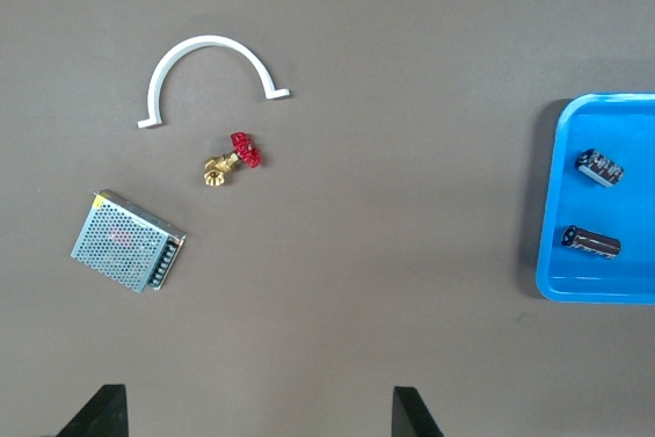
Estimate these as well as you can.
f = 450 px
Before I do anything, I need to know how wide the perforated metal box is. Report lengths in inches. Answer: Maybe 5.0 inches.
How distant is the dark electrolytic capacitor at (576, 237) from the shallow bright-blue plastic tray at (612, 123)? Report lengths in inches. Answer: 5.9 inches or so.
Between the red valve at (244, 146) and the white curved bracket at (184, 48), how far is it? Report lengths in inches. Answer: Around 5.7 inches.
